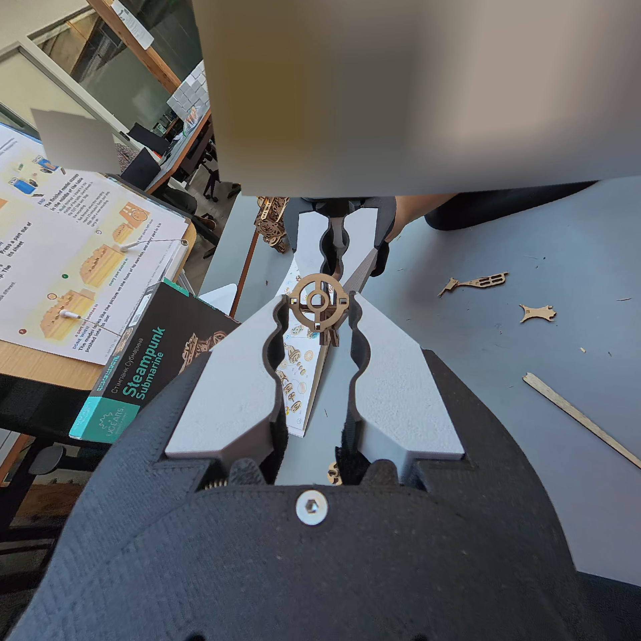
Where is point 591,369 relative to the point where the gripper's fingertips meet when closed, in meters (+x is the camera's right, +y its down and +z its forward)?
(0.212, 0.052, 0.057)

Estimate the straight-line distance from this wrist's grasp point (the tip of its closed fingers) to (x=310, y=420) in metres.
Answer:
0.22

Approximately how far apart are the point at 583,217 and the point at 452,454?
1.090ft

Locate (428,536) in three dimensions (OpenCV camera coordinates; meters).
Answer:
(0.019, 0.037, 0.046)

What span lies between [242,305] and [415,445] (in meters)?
0.51

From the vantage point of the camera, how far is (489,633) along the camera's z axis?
37mm

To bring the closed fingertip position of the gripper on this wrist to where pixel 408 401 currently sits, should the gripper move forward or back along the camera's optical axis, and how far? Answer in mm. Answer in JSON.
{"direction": "back", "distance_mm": 77}

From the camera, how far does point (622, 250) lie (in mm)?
234

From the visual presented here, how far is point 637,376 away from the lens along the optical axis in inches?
7.66

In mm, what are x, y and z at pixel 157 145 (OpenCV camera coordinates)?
(-1901, -2036, 3128)

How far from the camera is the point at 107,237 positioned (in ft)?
1.37

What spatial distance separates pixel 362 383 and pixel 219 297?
569 mm

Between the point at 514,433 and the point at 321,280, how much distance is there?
0.21 m

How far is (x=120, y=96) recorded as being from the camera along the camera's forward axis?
4.51 metres

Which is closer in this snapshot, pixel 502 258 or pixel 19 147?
pixel 502 258

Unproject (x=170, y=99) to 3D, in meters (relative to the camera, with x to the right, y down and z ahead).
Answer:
(-1.479, -2.178, 2.656)

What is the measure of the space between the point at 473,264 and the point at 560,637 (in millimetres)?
321

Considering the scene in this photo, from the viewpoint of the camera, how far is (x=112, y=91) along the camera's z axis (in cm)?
441.0

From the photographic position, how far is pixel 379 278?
1.226ft

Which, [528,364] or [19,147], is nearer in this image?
[528,364]

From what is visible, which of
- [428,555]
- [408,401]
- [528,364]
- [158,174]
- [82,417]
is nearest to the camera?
[428,555]

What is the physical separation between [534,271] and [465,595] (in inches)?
12.19

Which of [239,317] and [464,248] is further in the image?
[239,317]

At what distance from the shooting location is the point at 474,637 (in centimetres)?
3.7

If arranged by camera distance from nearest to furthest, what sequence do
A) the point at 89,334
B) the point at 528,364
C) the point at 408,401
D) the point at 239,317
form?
1. the point at 408,401
2. the point at 528,364
3. the point at 89,334
4. the point at 239,317

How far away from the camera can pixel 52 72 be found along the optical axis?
3633 millimetres

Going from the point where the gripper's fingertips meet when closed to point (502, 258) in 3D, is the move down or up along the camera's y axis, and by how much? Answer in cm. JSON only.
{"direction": "up", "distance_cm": 5.3}
